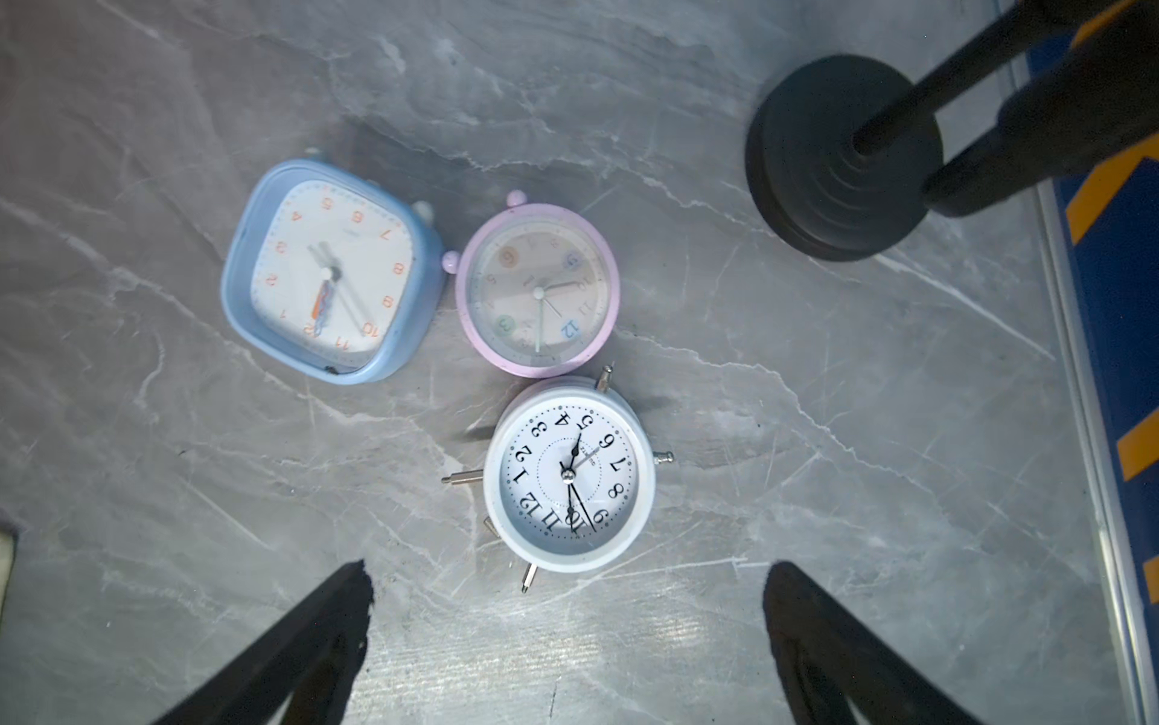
I'd like to know the width of the pink clock at column 537, row 275. Tell me briefly.

To fit around the pink clock at column 537, row 275, the fingers should spread 83 mm.

Need depth of the white alarm clock at column 569, row 469 from the camera. Tell me briefly.

The camera is separated from the white alarm clock at column 569, row 469 by 196 mm.

